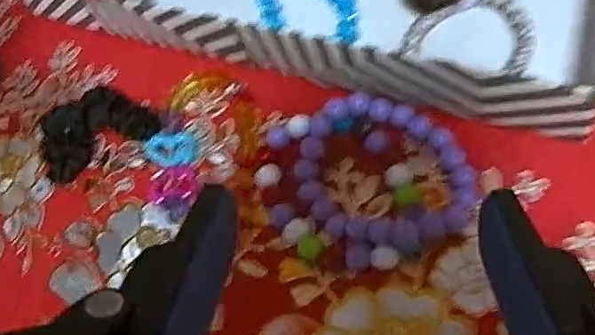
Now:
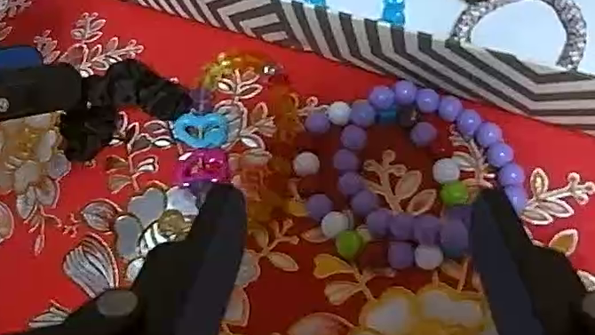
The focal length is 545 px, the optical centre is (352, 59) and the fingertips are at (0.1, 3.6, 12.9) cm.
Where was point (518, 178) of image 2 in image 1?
[470, 179]
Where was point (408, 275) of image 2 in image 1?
[367, 276]
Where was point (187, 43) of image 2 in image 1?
[155, 68]
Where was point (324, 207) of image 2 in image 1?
[286, 215]
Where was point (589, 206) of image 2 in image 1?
[541, 202]
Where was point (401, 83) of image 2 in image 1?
[354, 94]
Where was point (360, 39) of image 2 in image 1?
[314, 55]
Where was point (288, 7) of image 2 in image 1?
[245, 29]
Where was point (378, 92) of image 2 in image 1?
[333, 105]
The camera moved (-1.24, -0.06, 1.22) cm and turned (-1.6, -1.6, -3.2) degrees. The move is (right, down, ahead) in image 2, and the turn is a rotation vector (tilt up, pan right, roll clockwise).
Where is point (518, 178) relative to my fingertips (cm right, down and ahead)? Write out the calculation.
Same point in image 1: (470, 179)
Lens distortion: too large to triangulate
Estimated depth ≈ 17.8 cm
Right of the camera ≈ 5.7 cm
Down from the camera ≈ 4.1 cm
Offset = (right, down, depth) - fingertips = (5.7, 4.1, 17.8) - (0.1, 3.6, 12.9) = (5.6, 0.5, 4.9) cm
Between the fingers? no
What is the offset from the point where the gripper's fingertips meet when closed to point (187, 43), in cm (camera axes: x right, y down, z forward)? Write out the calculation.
Same point in image 1: (155, 68)
Lens distortion: too large to triangulate
Estimated depth ≈ 25.4 cm
Right of the camera ≈ -7.9 cm
Down from the camera ≈ -0.7 cm
Offset = (right, down, depth) - fingertips = (-7.9, -0.7, 25.4) - (0.1, 3.6, 12.9) = (-8.0, -4.3, 12.5) cm
Between the fingers? no
